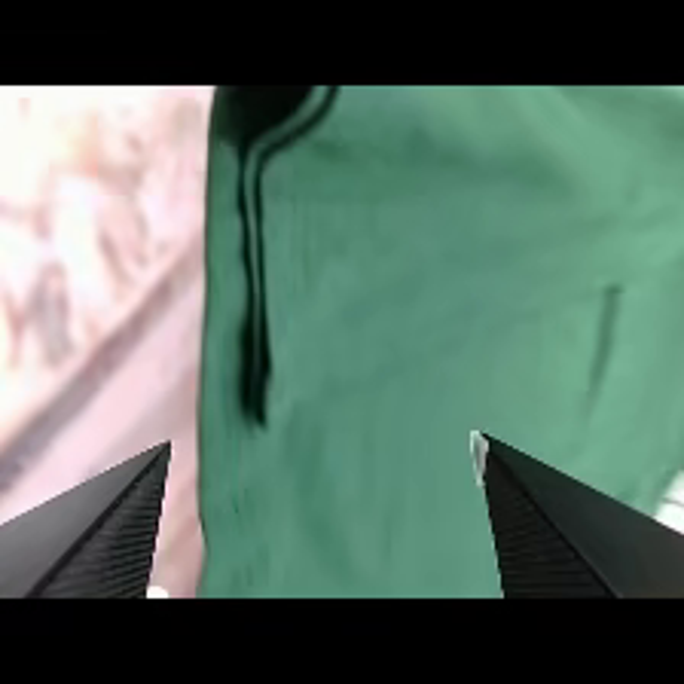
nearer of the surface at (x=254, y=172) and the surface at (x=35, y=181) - the surface at (x=35, y=181)
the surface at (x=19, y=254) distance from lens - 8 inches
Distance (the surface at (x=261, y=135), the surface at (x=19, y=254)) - 4 inches
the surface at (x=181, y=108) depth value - 9 inches
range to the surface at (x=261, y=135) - 10 inches
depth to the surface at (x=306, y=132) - 10 inches
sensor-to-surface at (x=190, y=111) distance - 9 inches
